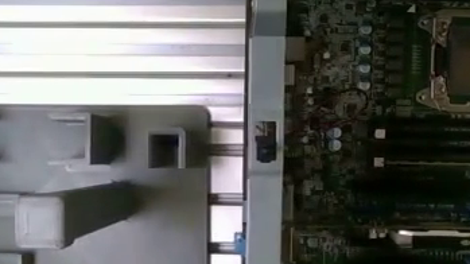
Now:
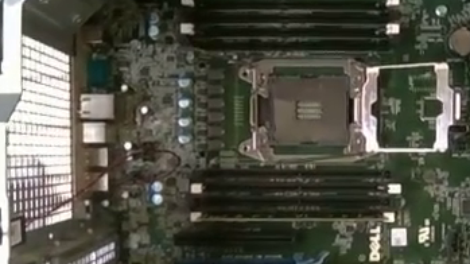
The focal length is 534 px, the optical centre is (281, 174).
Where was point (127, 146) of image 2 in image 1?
[308, 91]
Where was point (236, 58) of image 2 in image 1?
[415, 7]
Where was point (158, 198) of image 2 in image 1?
[336, 144]
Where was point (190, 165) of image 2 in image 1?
[366, 112]
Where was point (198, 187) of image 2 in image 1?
[382, 133]
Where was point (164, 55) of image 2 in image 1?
[343, 3]
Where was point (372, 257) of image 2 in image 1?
out of view
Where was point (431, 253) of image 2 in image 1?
out of view
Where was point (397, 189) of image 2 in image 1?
out of view
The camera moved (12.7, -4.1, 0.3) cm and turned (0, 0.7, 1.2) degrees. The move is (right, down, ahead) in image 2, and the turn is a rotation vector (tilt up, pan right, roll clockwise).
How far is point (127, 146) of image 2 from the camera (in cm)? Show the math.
Match in image 1: (308, 91)
Lens distortion: small
With the camera's turn undone = (308, 91) rotated by (0, -0.7, -1.2) degrees = (300, 91)
Shift in x = 300 - 127 = 173 px
Pixels from centre = 300 - 281 = 19 px
Depth = (focal length · move right - pixels from centre · move ahead) / shift = (534 · 12.7 - 19 · 0.3) / 173 = (6781.8 - 5.7) / 173 = 6776.1 / 173 = 39.2 cm
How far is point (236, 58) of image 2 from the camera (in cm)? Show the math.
Match in image 1: (415, 7)
Lens distortion: small
With the camera's turn undone = (415, 7) rotated by (0, -0.7, -1.2) degrees = (405, 5)
Shift in x = 405 - 236 = 169 px
Pixels from centre = 405 - 281 = 124 px
Depth = (focal length · move right - pixels from centre · move ahead) / shift = (534 · 12.7 - 124 · 0.3) / 169 = (6781.8 - 37.2) / 169 = 6744.6 / 169 = 39.9 cm
